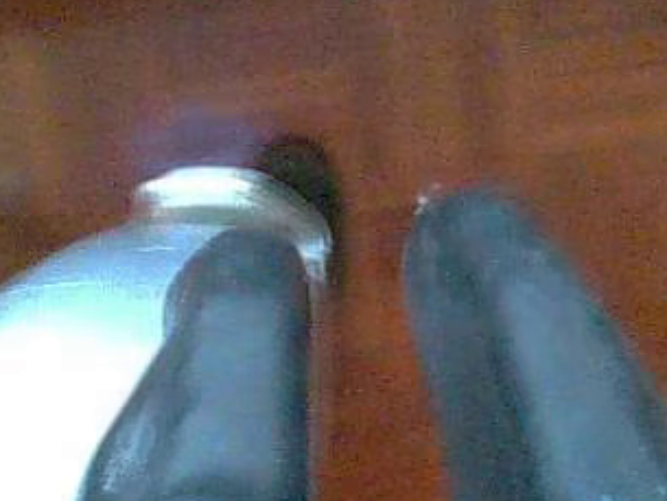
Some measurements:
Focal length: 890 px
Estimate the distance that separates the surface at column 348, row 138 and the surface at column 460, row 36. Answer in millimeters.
106
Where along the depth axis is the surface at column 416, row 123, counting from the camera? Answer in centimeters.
63.8
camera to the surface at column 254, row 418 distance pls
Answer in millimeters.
64
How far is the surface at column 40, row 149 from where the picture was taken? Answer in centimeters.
64.3
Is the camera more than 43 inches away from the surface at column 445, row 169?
no
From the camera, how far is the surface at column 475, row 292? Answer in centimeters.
7.6
